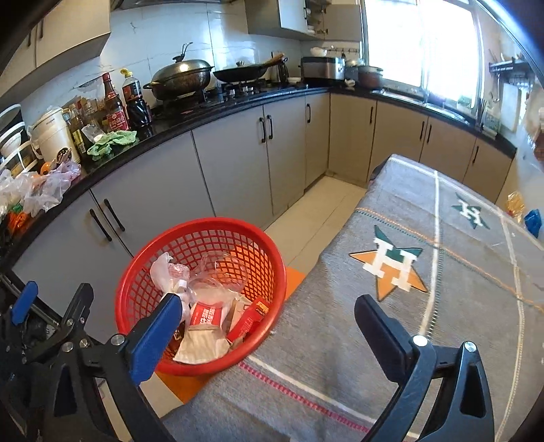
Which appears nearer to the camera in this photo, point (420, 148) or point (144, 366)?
point (144, 366)

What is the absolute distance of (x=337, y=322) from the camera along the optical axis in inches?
6.70

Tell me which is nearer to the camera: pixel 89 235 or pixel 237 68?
pixel 89 235

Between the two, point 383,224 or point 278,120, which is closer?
point 383,224

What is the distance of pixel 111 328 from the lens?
0.619 metres

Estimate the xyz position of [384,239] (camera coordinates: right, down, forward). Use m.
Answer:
(0.149, 0.006, 0.237)

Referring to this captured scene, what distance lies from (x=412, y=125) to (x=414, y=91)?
0.616 m

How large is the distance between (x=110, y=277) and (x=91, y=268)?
0.086 meters

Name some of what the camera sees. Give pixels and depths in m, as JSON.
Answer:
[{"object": "red lattice basket", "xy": [204, 235], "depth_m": 0.303}, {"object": "orange stool", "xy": [292, 277], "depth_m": 0.414}]

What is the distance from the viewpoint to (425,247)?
22.2cm

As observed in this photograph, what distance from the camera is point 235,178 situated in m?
0.909

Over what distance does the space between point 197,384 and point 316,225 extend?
1.171 m

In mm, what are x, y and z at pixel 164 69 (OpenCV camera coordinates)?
(-452, -719, 608)

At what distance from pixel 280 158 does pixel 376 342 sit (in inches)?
44.95

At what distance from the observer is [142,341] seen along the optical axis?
0.212ft

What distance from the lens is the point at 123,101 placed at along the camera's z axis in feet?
1.804

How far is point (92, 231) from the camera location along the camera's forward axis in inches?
18.52

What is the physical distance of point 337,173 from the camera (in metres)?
1.652
